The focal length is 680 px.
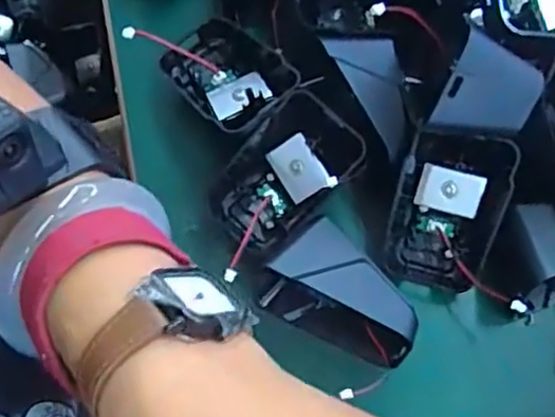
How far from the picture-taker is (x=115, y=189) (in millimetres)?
226

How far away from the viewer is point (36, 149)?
19.4 cm

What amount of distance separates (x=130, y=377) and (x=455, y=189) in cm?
18.1

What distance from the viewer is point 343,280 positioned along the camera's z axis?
27.1 cm

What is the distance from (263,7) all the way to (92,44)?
0.21 meters

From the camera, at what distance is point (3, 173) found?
19.0 centimetres

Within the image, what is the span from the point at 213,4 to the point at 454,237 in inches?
6.78

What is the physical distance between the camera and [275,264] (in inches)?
10.63

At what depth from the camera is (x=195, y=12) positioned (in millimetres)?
358

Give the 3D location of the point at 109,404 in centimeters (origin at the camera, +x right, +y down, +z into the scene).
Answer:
(-4.3, 5.0, 17.3)

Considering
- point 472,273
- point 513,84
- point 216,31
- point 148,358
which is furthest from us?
point 216,31

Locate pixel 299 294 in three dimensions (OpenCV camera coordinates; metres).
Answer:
(0.010, 0.039, 0.304)

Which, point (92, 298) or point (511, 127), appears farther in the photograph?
point (511, 127)

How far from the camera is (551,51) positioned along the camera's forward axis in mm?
276

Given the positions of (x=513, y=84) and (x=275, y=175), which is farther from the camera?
(x=275, y=175)

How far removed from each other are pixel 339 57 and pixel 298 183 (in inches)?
2.31

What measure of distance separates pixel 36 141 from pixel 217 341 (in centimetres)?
7.7

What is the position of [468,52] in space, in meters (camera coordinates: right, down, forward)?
(0.071, -0.058, 0.251)

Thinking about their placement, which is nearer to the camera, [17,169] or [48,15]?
[17,169]

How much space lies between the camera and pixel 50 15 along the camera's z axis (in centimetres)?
51.6

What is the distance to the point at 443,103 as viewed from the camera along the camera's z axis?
25.8 cm

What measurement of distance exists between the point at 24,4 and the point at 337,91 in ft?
0.99

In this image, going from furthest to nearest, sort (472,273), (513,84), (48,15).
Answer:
(48,15) → (472,273) → (513,84)
